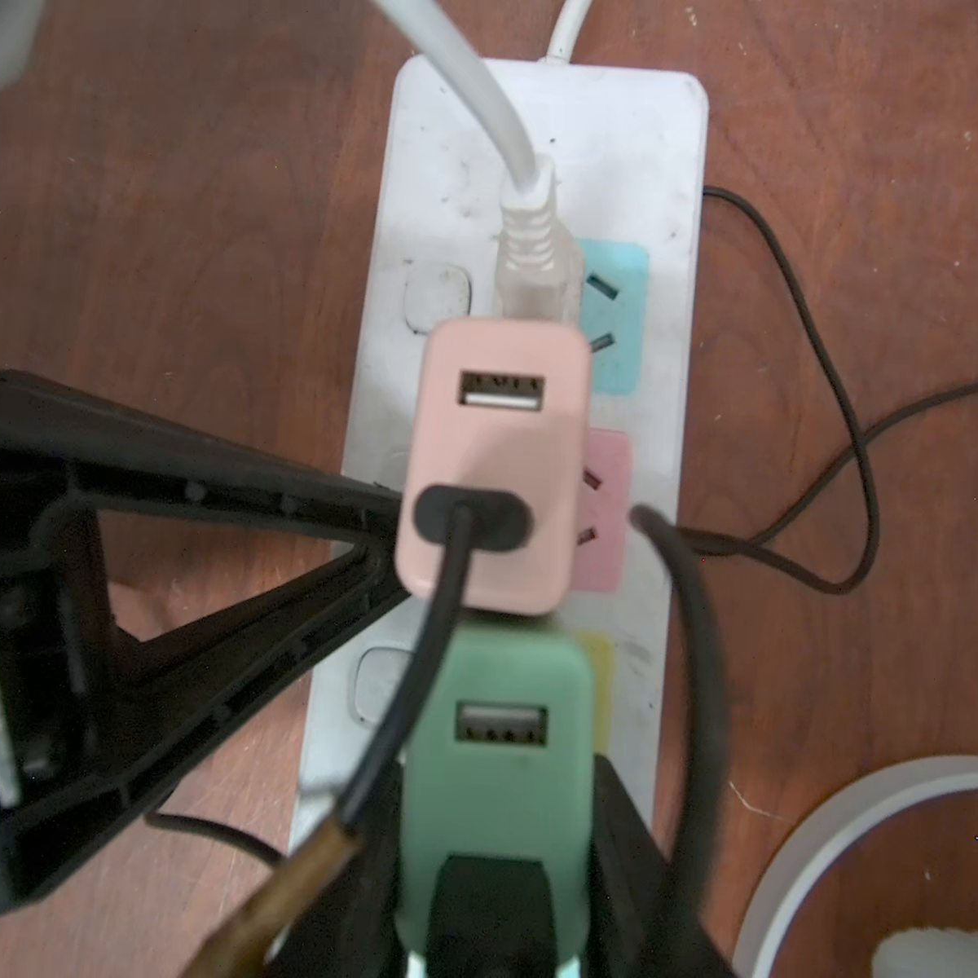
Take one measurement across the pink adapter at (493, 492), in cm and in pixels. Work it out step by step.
Physical size ≈ 3.9 cm
Edges: (477, 607), (518, 320)
Size in the image = √((518 − 477)² + (607 − 320)²) = 290 px
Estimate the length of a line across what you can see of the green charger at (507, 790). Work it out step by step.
Physical size ≈ 2.5 cm
Edges: (402, 784), (592, 795)
Size in the image = √((592 − 402)² + (795 − 784)²) = 190 px
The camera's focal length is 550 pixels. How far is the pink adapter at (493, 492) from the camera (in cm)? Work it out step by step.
Depth = focal length × physical size / size in the image = 550 × 3.9 / 290 = 7.4 cm
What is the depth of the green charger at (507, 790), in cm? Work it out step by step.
Depth = focal length × physical size / size in the image = 550 × 2.5 / 190 = 7.2 cm
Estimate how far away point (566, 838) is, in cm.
7.0
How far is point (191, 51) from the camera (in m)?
0.169
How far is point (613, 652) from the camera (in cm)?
11.7
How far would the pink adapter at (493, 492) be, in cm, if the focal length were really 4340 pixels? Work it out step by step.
Depth = focal length × physical size / size in the image = 4340 × 3.9 / 290 = 58.4 cm
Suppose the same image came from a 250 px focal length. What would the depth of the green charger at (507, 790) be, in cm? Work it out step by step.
Depth = focal length × physical size / size in the image = 250 × 2.5 / 190 = 3.3 cm
